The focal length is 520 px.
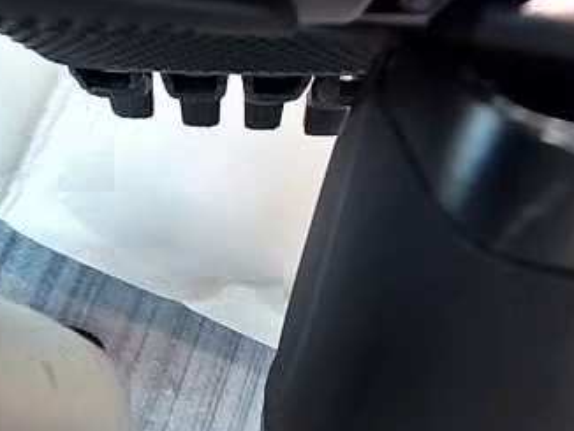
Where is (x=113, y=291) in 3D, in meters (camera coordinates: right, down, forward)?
(-0.212, 0.093, 0.629)

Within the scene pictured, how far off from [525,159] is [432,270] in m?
0.014

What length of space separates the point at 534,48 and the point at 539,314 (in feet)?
0.083

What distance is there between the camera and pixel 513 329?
54 mm

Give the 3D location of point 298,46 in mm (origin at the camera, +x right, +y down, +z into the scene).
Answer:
(1, -19, 60)

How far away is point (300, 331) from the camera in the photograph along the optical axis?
0.235 ft

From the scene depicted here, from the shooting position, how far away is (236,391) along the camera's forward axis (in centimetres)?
67.4

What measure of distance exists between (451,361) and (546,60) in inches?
1.24

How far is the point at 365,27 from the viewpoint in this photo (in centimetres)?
5.4

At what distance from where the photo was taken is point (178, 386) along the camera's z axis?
25.28 inches

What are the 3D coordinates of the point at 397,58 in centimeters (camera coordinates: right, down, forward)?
(1.2, -1.7, 5.6)

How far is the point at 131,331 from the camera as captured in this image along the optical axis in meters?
0.630

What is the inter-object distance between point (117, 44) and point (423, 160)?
0.039 metres

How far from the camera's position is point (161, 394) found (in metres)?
0.631

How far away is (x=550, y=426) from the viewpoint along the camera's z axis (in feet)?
0.191

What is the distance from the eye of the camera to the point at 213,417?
25.78 inches

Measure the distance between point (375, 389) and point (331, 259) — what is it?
0.051ft
